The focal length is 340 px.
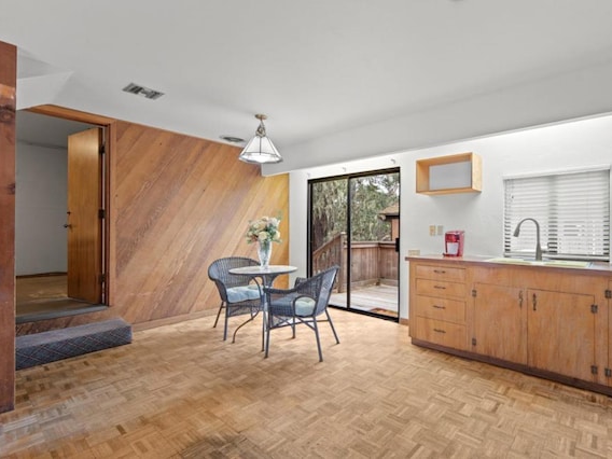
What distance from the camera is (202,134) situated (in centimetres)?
441

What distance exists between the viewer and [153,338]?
147 inches

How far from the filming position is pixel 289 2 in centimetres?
185

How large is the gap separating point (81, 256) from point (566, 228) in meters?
5.38

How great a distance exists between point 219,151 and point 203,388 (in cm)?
324

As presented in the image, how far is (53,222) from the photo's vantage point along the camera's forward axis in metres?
6.68

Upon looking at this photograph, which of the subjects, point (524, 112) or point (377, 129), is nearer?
point (524, 112)

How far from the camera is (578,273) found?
8.40 ft

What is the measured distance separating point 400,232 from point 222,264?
2.30m

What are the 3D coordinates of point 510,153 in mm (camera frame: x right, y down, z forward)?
(2106, -784, 3469)

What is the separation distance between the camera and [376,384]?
262cm

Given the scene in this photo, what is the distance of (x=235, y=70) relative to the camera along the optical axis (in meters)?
2.66

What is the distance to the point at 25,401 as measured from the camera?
2.37m

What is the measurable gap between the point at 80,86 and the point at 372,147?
2.92 meters

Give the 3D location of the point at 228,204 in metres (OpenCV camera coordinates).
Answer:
(-1.12, -0.37, 4.91)

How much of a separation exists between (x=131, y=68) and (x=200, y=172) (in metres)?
2.01

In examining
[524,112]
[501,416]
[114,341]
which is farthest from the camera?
[114,341]

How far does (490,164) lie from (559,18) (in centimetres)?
179

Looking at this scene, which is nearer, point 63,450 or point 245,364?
point 63,450

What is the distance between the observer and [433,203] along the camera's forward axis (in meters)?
4.07

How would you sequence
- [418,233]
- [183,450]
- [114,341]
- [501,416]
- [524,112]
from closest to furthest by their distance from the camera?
[183,450] → [501,416] → [524,112] → [114,341] → [418,233]

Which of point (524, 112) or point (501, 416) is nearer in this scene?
point (501, 416)

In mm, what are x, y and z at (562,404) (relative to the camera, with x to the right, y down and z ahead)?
(1777, 1210, 2323)
